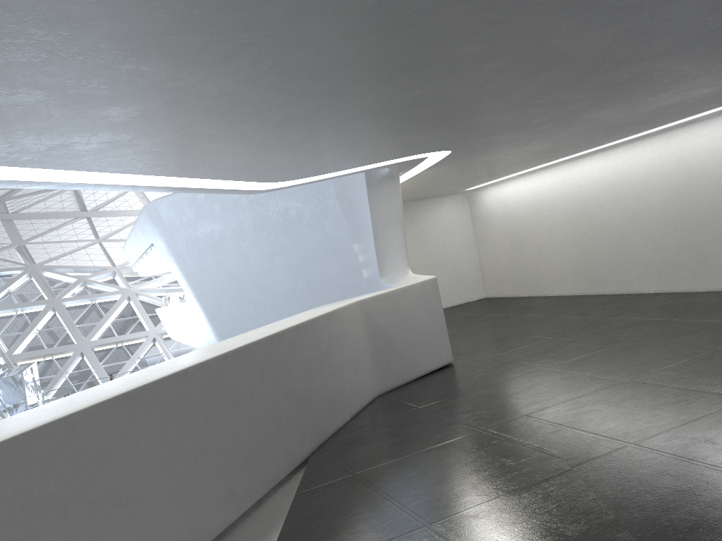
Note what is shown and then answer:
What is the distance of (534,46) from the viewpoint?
5538 millimetres

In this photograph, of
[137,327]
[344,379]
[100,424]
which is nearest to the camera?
[100,424]

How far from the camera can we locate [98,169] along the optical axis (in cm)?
616

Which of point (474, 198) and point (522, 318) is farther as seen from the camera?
point (474, 198)

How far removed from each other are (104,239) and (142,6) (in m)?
50.5

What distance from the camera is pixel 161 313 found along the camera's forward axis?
35198 mm

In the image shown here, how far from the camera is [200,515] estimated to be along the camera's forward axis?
5971 millimetres

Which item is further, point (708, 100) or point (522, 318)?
point (522, 318)

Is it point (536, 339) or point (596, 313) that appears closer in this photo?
point (536, 339)

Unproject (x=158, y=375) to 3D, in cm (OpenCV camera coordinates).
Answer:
(-193, 100, 598)

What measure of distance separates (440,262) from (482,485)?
52.5 feet

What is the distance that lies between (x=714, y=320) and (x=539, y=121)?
5030mm

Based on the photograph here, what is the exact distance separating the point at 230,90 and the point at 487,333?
1115 cm

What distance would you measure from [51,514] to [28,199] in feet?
163

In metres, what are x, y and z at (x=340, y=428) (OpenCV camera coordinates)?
(-0.30, 2.30, 9.08)

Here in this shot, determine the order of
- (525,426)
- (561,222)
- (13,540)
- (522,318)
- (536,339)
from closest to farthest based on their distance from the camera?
(13,540)
(525,426)
(536,339)
(522,318)
(561,222)

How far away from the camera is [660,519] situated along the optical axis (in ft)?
15.5

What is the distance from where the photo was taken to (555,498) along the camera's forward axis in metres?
5.45

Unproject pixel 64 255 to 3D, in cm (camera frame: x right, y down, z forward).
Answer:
(-2274, -116, 4796)

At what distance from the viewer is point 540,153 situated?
14196mm

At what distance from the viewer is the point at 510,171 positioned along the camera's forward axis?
57.4ft

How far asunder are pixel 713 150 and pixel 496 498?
36.7 feet

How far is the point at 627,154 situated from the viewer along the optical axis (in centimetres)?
1562
